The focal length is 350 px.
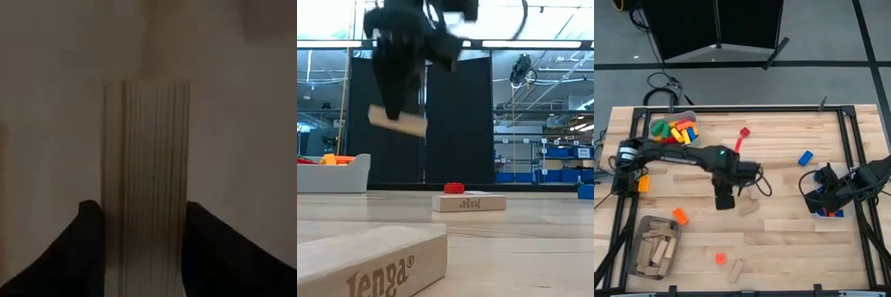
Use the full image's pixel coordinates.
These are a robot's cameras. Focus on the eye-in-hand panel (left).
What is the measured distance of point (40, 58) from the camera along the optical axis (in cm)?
18.4

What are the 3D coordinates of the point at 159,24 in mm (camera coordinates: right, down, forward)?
(5, -64, 184)

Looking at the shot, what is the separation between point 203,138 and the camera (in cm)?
21.0

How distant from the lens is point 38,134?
198mm

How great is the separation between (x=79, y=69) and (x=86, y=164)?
55 millimetres

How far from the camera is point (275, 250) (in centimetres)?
24.5

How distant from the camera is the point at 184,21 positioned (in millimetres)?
185

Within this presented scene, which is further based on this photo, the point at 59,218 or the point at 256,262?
the point at 59,218

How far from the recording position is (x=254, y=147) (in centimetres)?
21.5

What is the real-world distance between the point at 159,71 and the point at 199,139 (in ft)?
0.15

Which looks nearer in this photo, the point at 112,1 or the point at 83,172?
the point at 112,1

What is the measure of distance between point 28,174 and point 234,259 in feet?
0.53

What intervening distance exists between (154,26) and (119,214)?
0.396ft

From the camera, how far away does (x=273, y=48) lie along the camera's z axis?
0.641ft

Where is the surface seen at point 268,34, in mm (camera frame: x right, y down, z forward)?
(62, -59, 192)

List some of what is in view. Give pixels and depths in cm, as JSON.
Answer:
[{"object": "block", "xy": [144, 149], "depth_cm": 9.4}]

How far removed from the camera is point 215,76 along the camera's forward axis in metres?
0.20

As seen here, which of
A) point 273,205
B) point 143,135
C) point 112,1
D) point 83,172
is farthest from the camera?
point 273,205
